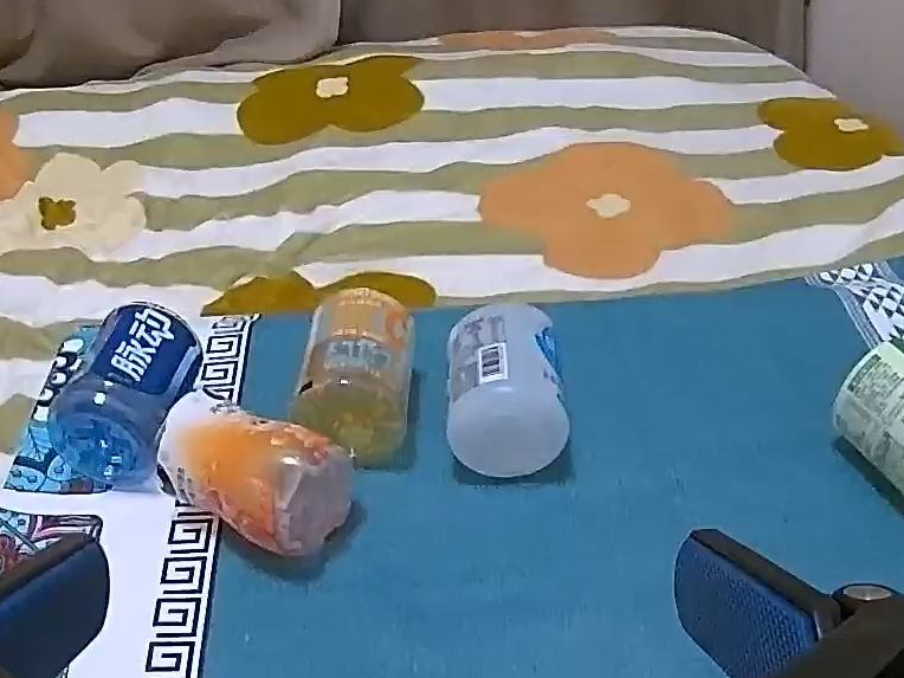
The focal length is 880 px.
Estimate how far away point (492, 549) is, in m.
0.41
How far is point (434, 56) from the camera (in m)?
1.30
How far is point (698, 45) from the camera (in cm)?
136.3
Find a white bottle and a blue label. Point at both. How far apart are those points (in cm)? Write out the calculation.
White bottle: at (510, 425), depth ≈ 41.3 cm
Blue label: at (148, 349), depth ≈ 45.3 cm
Gap across the image ≈ 18.7 cm
Depth gap = 45.3 - 41.3 = 4.0 cm
Total distance = √(gap across the image² + depth gap²) = √(18.7² + 4.0²) = 19.1 cm
